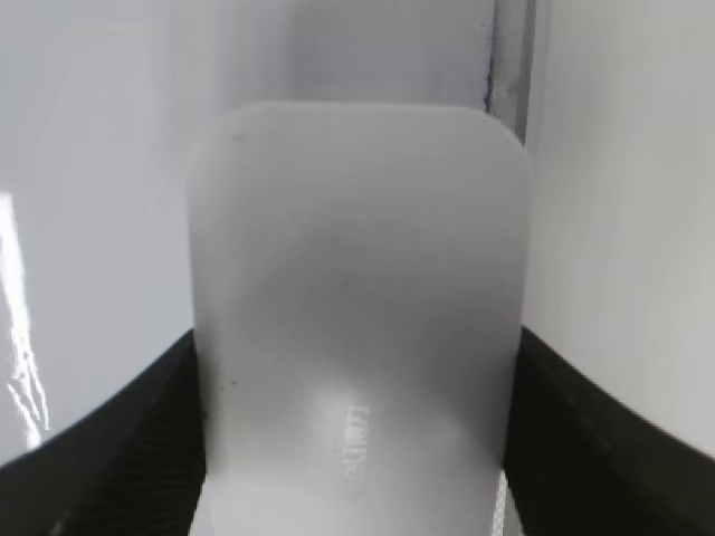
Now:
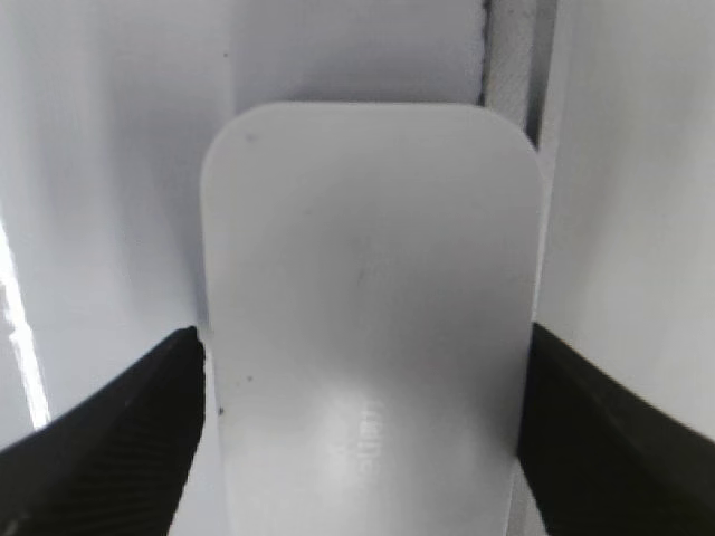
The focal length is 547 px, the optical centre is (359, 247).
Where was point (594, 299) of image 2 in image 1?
[576, 316]
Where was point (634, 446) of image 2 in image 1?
on the gripper
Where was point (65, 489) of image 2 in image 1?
on the gripper
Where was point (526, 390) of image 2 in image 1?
on the gripper
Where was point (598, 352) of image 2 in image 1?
[581, 356]
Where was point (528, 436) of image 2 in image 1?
on the gripper
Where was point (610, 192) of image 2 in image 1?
[581, 240]
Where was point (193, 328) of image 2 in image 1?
on the gripper
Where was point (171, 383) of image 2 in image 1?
on the gripper
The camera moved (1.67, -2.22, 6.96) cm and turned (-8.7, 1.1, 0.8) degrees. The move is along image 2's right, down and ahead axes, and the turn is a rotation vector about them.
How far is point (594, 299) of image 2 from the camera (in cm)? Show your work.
Same point in image 1: (576, 316)
Lens distortion: small
Without the rotation = (576, 316) rotated by (8.7, -1.1, -0.8) degrees = (563, 229)
Disparity in y = 229 − 299 = -70 px
Pixels from centre = 229 − 247 = -18 px
Depth = (focal length × move down − pixels from centre × move ahead) / disparity = (547 × (-2.22) − (-18) × 6.96) / (-70) = (-1214.34 − (-125.28)) / (-70) = -1089.06 / (-70) = 15.6 cm
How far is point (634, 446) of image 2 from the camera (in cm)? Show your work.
Same point in image 1: it moves with the camera, so can't triangulate
Estimated depth ≈ 7.4 cm
